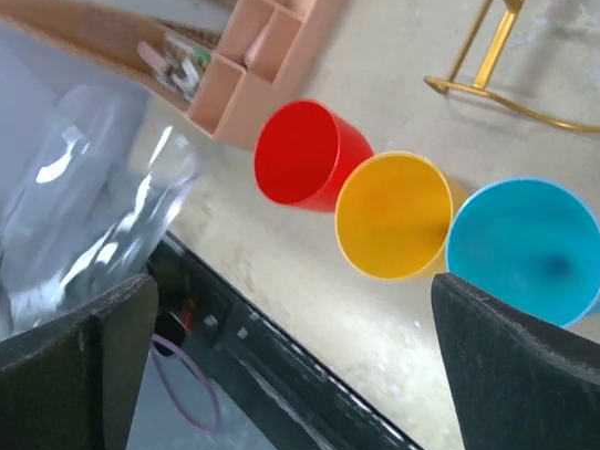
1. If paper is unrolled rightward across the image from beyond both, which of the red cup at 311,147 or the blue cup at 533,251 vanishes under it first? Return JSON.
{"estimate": "the red cup"}
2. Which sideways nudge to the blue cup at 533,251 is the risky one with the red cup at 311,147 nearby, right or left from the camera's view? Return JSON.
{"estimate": "left"}
